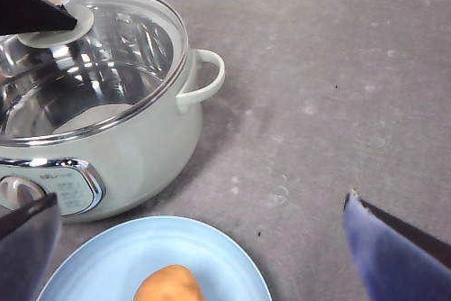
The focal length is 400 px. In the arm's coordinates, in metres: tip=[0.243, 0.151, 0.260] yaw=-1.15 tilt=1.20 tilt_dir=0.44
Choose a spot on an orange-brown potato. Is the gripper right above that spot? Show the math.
Orange-brown potato: pixel (169, 297)
Where the gripper would land: below the image
Error right in the image ~ -0.031 m
Error up in the image ~ 0.054 m
Image right, in the arm's axes = (cos(yaw), sin(yaw)) = (cos(-1.15), sin(-1.15)) = (0.408, -0.913)
Image up, in the arm's axes = (-sin(yaw), cos(yaw)) = (0.913, 0.408)
Move = error right * image right + error up * image up = -0.031 * (0.408, -0.913) + 0.054 * (0.913, 0.408) = (0.037, 0.050) m
Target = tip + move = (0.243, 0.151) + (0.037, 0.050) = (0.280, 0.201) m
Length of the move = sqrt(0.037**2 + 0.050**2) = 0.062 m
Lined up (within 0.02 m)? 0.062 >= 0.02, so no
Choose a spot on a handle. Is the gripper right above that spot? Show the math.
Handle: pixel (184, 99)
Where the gripper would land: below the image
Error right in the image ~ -0.021 m
Error up in the image ~ 0.205 m
Image right, in the arm's axes = (cos(yaw), sin(yaw)) = (cos(-1.15), sin(-1.15)) = (0.408, -0.913)
Image up, in the arm's axes = (-sin(yaw), cos(yaw)) = (0.913, 0.408)
Move = error right * image right + error up * image up = -0.021 * (0.408, -0.913) + 0.205 * (0.913, 0.408) = (0.179, 0.103) m
Target = tip + move = (0.243, 0.151) + (0.179, 0.103) = (0.422, 0.254) m
Length of the move = sqrt(0.179**2 + 0.103**2) = 0.207 m
Lined up (within 0.02 m)? 0.207 >= 0.02, so no
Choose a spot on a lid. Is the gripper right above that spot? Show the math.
Lid: pixel (35, 88)
Where the gripper would land: below the image
Error right in the image ~ -0.202 m
Error up in the image ~ 0.296 m
Image right, in the arm's axes = (cos(yaw), sin(yaw)) = (cos(-1.15), sin(-1.15)) = (0.408, -0.913)
Image up, in the arm's axes = (-sin(yaw), cos(yaw)) = (0.913, 0.408)
Move = error right * image right + error up * image up = -0.202 * (0.408, -0.913) + 0.296 * (0.913, 0.408) = (0.188, 0.305) m
Target = tip + move = (0.243, 0.151) + (0.188, 0.305) = (0.431, 0.456) m
Length of the move = sqrt(0.188**2 + 0.305**2) = 0.358 m
Lined up (within 0.02 m)? 0.358 >= 0.02, so no
